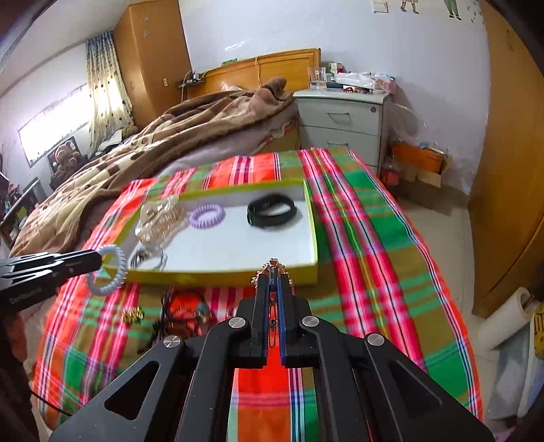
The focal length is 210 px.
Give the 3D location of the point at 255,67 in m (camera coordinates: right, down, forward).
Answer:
(-0.108, -1.159, 1.176)

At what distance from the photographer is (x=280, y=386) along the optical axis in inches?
5.18

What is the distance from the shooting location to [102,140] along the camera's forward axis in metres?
1.714

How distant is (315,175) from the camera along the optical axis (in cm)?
34.5

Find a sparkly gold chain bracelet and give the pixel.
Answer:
(272, 264)

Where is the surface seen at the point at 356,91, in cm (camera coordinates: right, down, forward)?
(37.5, -59.9, 71.8)

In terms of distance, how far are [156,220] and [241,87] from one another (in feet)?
5.036

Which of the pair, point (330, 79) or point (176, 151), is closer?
point (176, 151)

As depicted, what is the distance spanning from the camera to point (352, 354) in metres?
0.060

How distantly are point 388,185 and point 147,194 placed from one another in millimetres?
1031

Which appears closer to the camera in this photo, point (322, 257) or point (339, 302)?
point (339, 302)

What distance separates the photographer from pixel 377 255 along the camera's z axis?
0.689 ft

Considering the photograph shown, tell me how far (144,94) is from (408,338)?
2383 millimetres

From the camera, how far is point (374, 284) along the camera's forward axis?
0.186m

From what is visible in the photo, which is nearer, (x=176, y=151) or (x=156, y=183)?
(x=156, y=183)

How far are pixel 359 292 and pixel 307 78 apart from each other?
1.289 metres

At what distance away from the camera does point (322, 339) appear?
6.6 cm

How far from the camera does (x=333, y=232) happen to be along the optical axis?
244mm
